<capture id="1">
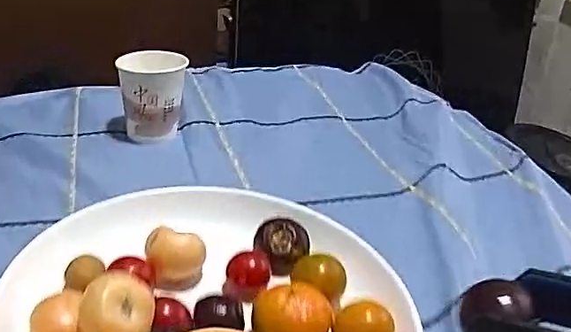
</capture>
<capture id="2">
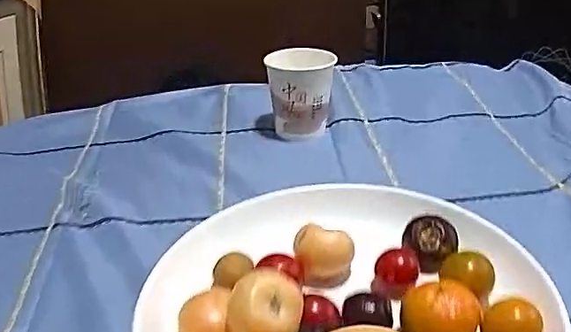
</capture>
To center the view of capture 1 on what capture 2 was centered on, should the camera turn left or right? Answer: Left
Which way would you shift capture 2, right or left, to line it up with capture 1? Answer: Left
